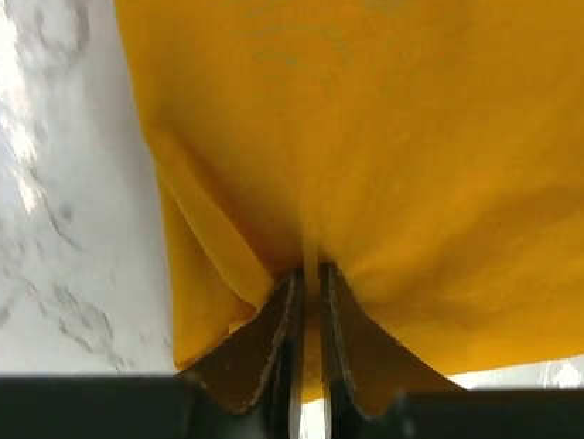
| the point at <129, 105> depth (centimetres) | 12.5 |
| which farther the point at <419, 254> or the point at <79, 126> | point at <419, 254> |
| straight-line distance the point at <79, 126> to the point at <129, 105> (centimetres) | 1.2 |
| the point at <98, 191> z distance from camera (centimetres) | 13.1 |
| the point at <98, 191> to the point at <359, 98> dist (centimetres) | 6.6 |
